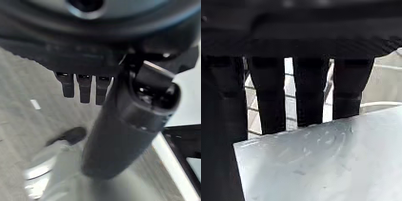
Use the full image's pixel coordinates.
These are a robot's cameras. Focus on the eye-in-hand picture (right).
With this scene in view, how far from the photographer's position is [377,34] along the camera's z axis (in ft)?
0.205

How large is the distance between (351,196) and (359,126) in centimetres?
2.8

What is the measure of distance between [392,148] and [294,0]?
8.0 cm

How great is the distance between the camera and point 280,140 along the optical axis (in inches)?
4.96

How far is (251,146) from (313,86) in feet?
0.128

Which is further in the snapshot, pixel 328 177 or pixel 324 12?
pixel 328 177

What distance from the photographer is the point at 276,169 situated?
12.1 centimetres

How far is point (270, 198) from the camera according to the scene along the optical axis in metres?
0.116

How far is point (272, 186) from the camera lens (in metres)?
0.118

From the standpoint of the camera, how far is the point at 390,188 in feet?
0.357

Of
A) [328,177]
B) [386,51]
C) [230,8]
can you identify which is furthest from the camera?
[328,177]

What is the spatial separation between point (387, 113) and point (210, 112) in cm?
7.9

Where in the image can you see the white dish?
(353,200)

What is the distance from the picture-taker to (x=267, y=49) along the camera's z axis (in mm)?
65

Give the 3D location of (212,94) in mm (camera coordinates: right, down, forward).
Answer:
(-19, -1, 62)

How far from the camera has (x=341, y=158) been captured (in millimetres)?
117

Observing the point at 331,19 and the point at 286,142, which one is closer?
the point at 331,19

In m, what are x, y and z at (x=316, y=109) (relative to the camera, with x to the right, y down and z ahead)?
(0.007, 0.005, 0.139)
